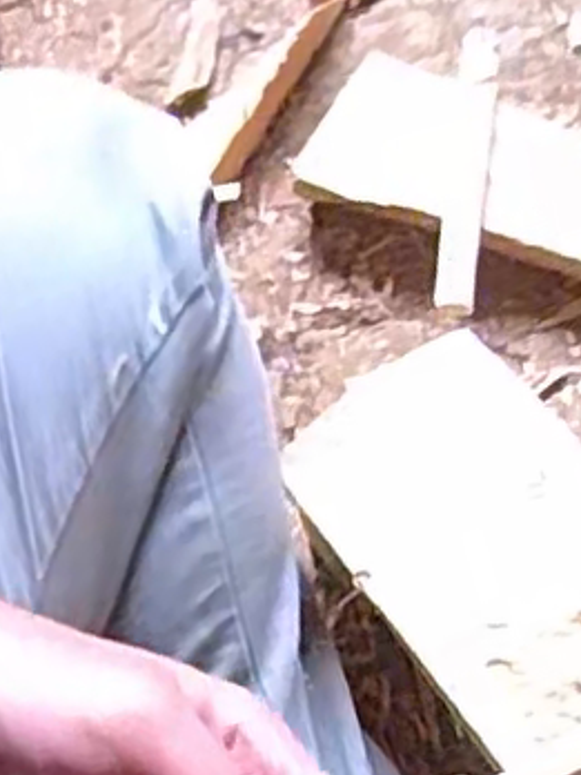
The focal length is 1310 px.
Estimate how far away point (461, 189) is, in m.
0.722
